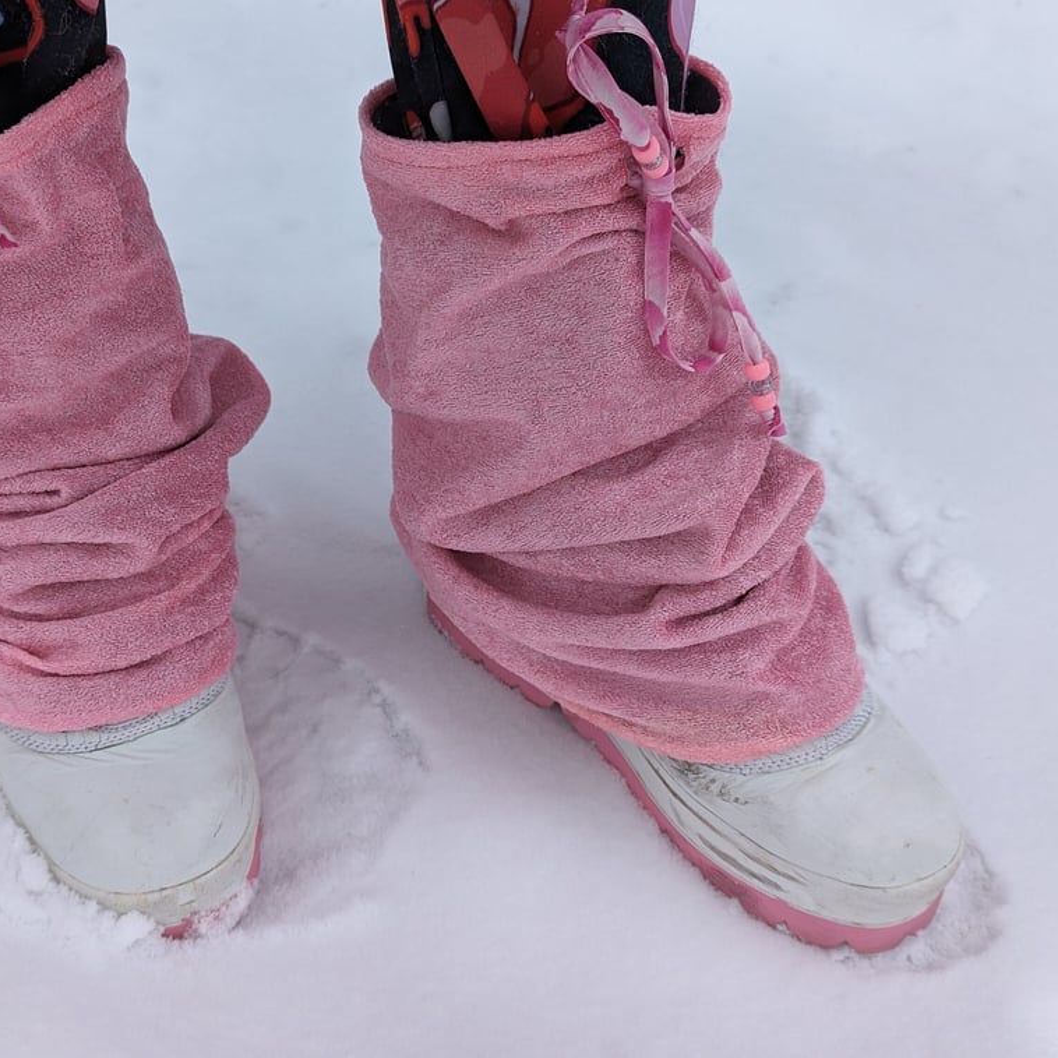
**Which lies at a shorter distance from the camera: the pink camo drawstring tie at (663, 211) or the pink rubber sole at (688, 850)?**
The pink camo drawstring tie.

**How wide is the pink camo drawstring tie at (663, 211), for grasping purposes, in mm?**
About 11 millimetres.

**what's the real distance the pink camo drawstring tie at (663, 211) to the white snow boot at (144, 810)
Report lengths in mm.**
About 303 millimetres.

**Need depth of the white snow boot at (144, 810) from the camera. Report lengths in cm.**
About 76.4 centimetres.

